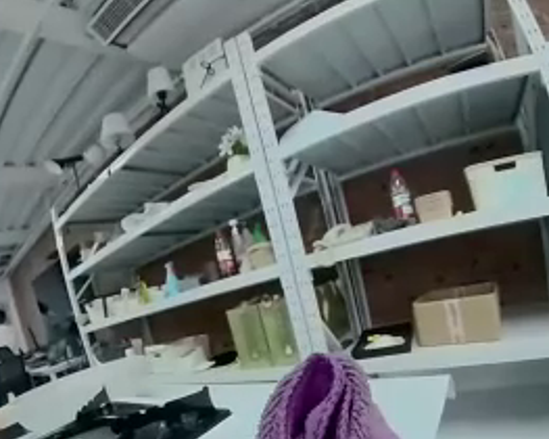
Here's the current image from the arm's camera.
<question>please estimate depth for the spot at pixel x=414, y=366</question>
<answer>approximately 0.910 m</answer>
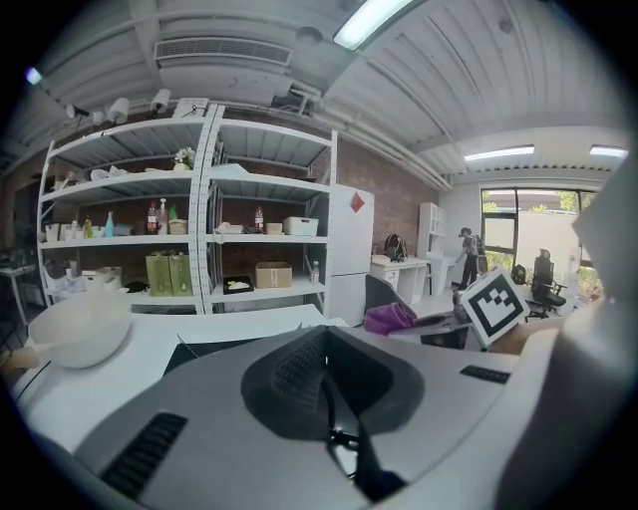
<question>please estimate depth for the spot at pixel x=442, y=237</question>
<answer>approximately 3.266 m</answer>
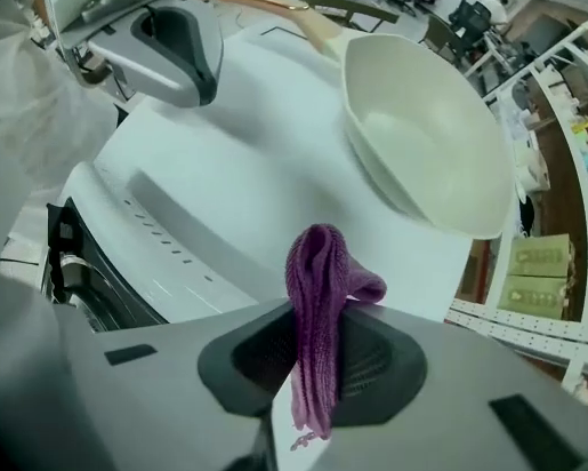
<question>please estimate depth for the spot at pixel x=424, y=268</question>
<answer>approximately 0.205 m</answer>
